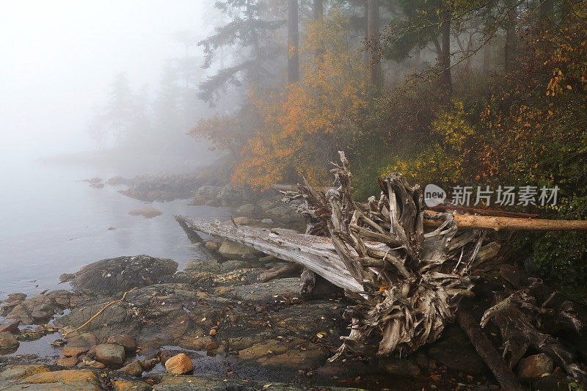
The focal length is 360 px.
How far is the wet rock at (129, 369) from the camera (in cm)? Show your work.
Edges: (119, 370), (143, 370)
Physical span ≈ 42.5 cm
Apparent span = 143 - 119 = 24 px
Depth = focal length * physical span / apparent span = 360 * 42.5 / 24 = 637.5 cm
